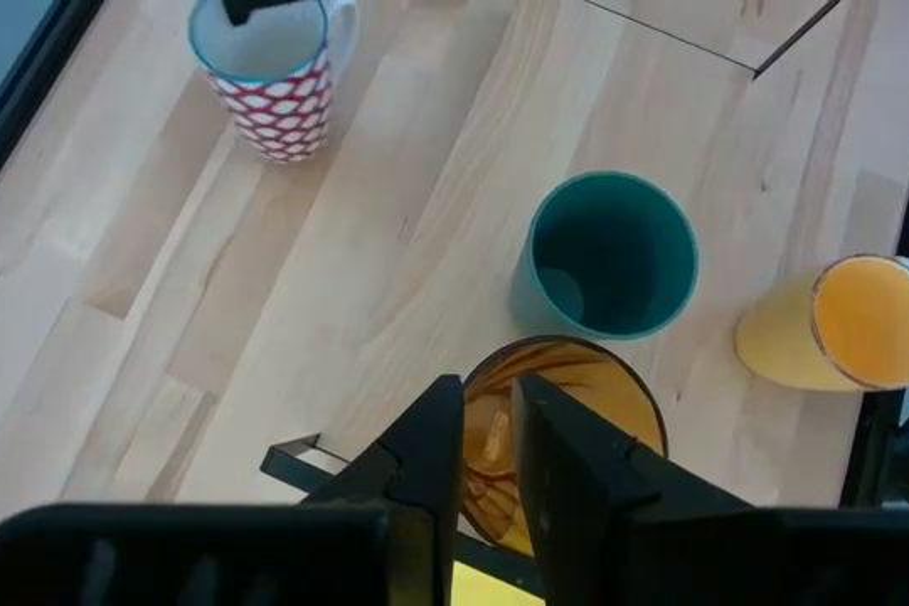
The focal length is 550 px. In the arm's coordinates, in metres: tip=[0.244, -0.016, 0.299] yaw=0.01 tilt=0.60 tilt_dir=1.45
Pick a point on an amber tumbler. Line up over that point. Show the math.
Amber tumbler: pixel (566, 361)
Where the gripper would land: (406, 435)
Offset right in the image ≈ 0.065 m
Offset up in the image ≈ 0.029 m
Image right, in the arm's axes = (cos(yaw), sin(yaw)) = (cos(0.01), sin(0.01)) = (1.000, 0.010)
Image up, in the arm's axes = (-sin(yaw), cos(yaw)) = (-0.010, 1.000)
Move = offset right · image right + offset up · image up = 0.065 · (1.000, 0.010) + 0.029 · (-0.010, 1.000) = (0.065, 0.030) m
New position = tip + move = (0.244, -0.016) + (0.065, 0.030) = (0.309, 0.014) m
Length of the move = √(0.065² + 0.030²) = 0.072 m
Already lined up (within 0.02 m)? 0.072 ≥ 0.02, so no
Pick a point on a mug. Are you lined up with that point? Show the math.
Mug: pixel (844, 330)
Where the gripper would land: (406, 435)
Offset right in the image ≈ 0.299 m
Offset up in the image ≈ 0.067 m
Image right, in the arm's axes = (cos(yaw), sin(yaw)) = (cos(0.01), sin(0.01)) = (1.000, 0.010)
Image up, in the arm's axes = (-sin(yaw), cos(yaw)) = (-0.010, 1.000)
Move = offset right · image right + offset up · image up = 0.299 · (1.000, 0.010) + 0.067 · (-0.010, 1.000) = (0.298, 0.070) m
New position = tip + move = (0.244, -0.016) + (0.298, 0.070) = (0.542, 0.054) m
Length of the move = √(0.298² + 0.070²) = 0.306 m
Lined up (within 0.02 m)? 0.306 ≥ 0.02, so no
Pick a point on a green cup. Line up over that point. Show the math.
Green cup: pixel (603, 278)
Where the gripper would land: (406, 435)
Offset right in the image ≈ 0.128 m
Offset up in the image ≈ 0.101 m
Image right, in the arm's axes = (cos(yaw), sin(yaw)) = (cos(0.01), sin(0.01)) = (1.000, 0.010)
Image up, in the arm's axes = (-sin(yaw), cos(yaw)) = (-0.010, 1.000)
Move = offset right · image right + offset up · image up = 0.128 · (1.000, 0.010) + 0.101 · (-0.010, 1.000) = (0.127, 0.102) m
New position = tip + move = (0.244, -0.016) + (0.127, 0.102) = (0.371, 0.086) m
Length of the move = √(0.127² + 0.102²) = 0.163 m
Already lined up (within 0.02 m)? 0.163 ≥ 0.02, so no
